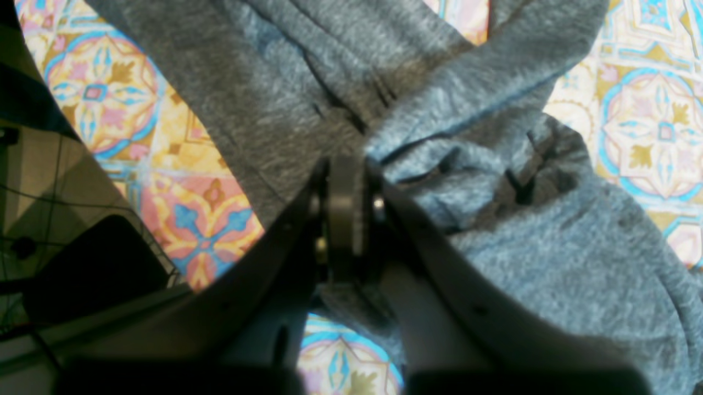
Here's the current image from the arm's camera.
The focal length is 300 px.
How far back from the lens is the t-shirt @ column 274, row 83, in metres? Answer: 0.166 m
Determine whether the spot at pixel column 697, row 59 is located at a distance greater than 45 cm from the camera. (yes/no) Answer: no
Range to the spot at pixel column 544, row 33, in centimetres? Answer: 16.5 cm
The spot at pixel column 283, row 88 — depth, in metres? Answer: 0.166 m
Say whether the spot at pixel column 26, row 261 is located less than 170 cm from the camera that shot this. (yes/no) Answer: yes
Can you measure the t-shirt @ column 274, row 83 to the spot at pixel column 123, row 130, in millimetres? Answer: 106 mm
